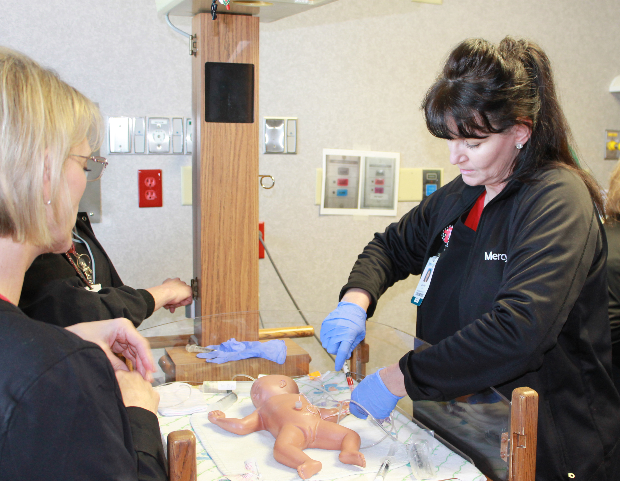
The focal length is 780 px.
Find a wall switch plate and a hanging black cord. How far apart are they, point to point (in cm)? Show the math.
Wall switch plate: pixel (186, 185), depth ≈ 227.2 cm
Hanging black cord: pixel (289, 292), depth ≈ 242.7 cm
Offset in the image plane ≈ 43.6 cm
Depth offset = 242.7 - 227.2 = 15.5 cm
Distance = sqrt(offset in the image plane^2 + depth offset^2) = sqrt(43.6^2 + 15.5^2) = 46.3 cm
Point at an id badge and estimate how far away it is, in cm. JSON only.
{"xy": [425, 281], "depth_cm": 157.6}
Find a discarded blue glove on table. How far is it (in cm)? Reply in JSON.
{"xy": [246, 351], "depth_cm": 163.3}
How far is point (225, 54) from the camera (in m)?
1.698
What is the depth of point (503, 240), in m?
1.441
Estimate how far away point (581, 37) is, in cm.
269.9
